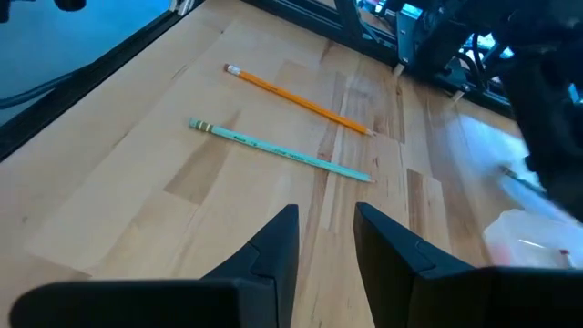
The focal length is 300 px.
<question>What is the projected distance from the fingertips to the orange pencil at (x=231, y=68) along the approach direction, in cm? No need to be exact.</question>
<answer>25</answer>
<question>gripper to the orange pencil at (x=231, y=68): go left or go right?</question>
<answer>left</answer>
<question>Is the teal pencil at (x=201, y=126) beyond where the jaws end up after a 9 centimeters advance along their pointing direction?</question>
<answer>yes</answer>
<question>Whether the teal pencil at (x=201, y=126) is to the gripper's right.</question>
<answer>no</answer>
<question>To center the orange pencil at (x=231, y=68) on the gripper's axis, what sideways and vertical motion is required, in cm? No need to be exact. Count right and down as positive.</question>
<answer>-8, -4</answer>
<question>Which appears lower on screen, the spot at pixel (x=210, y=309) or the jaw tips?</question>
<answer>the spot at pixel (x=210, y=309)</answer>
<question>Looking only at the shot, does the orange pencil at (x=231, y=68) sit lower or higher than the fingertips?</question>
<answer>higher</answer>
